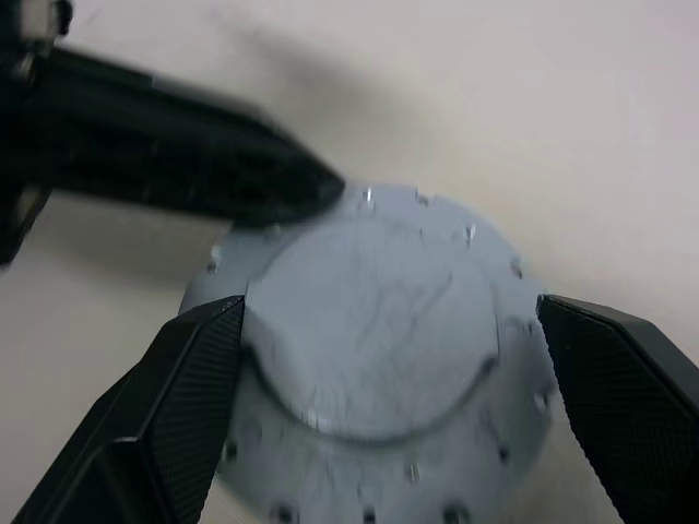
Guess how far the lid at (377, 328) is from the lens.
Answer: 0.099 meters
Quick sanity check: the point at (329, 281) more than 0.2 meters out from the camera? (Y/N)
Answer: N
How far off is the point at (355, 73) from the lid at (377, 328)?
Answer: 0.128 meters
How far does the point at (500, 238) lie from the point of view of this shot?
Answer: 0.109 meters
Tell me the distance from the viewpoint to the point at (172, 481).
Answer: 0.061 meters
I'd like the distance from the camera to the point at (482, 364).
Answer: 0.092 meters
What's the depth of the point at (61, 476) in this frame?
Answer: 0.053 meters
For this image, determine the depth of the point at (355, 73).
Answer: 0.183 meters
